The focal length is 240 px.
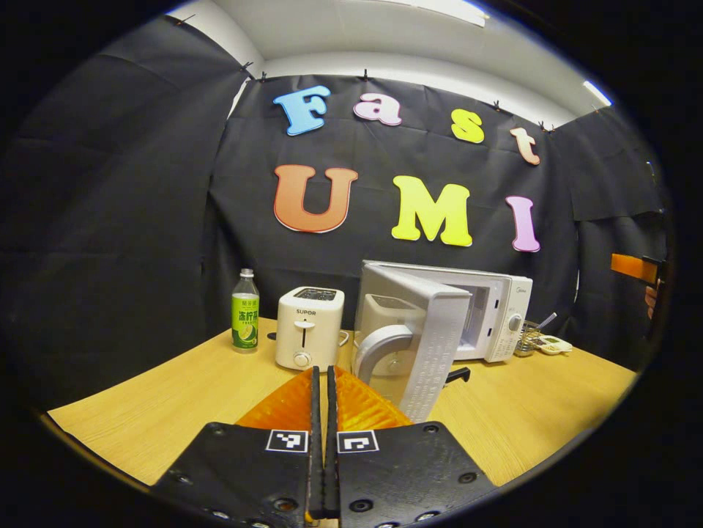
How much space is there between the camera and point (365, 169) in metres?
0.819

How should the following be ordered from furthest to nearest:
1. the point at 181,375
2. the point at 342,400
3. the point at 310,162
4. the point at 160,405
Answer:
the point at 310,162, the point at 181,375, the point at 160,405, the point at 342,400

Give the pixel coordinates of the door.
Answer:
(432, 345)

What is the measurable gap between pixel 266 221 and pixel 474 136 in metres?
1.026

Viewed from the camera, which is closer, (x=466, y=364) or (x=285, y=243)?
(x=466, y=364)

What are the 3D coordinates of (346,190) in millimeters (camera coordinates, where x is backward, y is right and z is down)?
(-804, -13, -300)

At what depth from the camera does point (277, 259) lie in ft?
2.493

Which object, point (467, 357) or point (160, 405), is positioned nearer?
point (160, 405)

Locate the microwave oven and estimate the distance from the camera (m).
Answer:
(494, 307), 0.443 m

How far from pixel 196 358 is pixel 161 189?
1.836ft

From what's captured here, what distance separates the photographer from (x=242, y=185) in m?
0.727

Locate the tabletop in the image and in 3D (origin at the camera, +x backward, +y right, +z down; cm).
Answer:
(195,396), at (-23.6, -22.6, 22.4)

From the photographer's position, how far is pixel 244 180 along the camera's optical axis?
72.8 centimetres

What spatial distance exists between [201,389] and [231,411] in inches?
2.94

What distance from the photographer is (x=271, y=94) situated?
75.4 centimetres

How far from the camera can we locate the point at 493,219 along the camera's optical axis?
82.4cm

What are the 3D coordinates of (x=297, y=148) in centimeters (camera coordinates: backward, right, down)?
(-78.2, -19.6, -50.4)

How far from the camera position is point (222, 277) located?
73.7 centimetres

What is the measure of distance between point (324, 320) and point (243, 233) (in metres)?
0.518

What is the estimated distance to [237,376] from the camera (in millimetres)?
327
